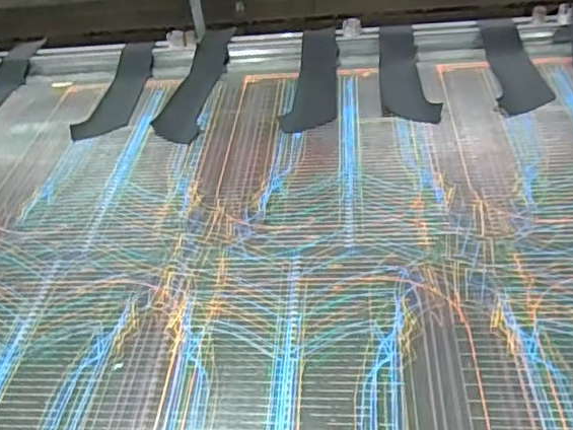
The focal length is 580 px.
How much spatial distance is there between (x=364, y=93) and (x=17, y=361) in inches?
27.68

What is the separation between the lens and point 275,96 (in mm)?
1061

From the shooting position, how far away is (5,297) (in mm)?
750

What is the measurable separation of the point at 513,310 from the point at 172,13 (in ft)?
7.167

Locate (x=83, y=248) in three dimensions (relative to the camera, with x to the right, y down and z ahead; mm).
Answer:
(-286, 48, 816)

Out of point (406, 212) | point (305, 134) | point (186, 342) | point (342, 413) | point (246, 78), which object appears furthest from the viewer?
point (246, 78)

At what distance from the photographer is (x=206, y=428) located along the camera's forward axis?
0.603m

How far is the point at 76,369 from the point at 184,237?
0.753 feet

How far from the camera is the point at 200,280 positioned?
0.755m

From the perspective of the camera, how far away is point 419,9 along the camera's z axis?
8.413ft

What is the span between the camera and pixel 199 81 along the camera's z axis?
1.132 m

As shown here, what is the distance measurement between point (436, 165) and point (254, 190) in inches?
10.99

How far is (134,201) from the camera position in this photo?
2.880ft

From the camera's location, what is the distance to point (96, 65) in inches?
46.61

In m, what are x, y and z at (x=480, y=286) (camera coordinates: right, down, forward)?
(0.236, 0.087, 0.710)

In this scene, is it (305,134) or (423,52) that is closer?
(305,134)

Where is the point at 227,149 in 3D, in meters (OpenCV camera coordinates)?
(-0.096, -0.107, 0.949)

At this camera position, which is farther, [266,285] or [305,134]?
[305,134]

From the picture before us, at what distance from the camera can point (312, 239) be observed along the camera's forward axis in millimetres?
793

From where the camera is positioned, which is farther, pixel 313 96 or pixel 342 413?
pixel 313 96

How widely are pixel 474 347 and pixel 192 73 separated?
2.533 feet

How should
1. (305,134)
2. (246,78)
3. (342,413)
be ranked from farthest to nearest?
(246,78) → (305,134) → (342,413)

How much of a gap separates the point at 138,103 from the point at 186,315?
20.26 inches
